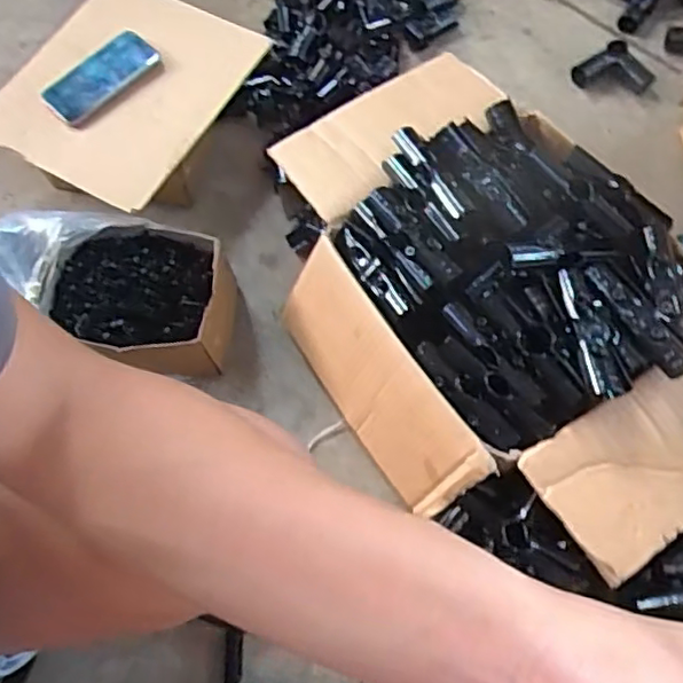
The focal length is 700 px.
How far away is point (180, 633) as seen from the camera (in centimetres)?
73.6

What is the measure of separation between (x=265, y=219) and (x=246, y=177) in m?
0.075

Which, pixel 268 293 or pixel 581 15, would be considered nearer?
pixel 268 293

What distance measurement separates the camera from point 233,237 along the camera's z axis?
922 mm

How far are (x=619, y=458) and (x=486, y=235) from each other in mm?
247

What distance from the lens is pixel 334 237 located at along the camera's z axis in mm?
770

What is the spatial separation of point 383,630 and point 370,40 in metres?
0.919

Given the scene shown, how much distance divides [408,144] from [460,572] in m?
0.572

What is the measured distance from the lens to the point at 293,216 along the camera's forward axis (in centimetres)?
91.1

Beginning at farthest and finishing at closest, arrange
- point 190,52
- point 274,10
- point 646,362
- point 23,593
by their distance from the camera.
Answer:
point 274,10 → point 190,52 → point 646,362 → point 23,593

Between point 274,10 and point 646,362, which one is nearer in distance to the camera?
point 646,362

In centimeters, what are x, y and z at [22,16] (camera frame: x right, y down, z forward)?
(-50.0, -50.9, 110.5)

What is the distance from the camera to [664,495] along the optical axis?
666 mm

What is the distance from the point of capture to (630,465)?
658mm

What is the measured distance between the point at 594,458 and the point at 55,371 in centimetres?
51.0

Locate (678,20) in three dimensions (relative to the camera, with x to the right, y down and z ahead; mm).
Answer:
(477, -454, 995)

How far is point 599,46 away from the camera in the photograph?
1.005 m

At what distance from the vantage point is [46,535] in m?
0.372

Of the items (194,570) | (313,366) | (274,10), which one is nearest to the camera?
(194,570)

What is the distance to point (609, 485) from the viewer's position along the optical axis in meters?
0.661

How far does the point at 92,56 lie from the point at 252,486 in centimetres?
79.4

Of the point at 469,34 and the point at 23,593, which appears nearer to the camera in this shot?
the point at 23,593

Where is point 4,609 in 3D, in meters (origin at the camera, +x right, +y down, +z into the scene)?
(-0.213, 0.169, 0.444)
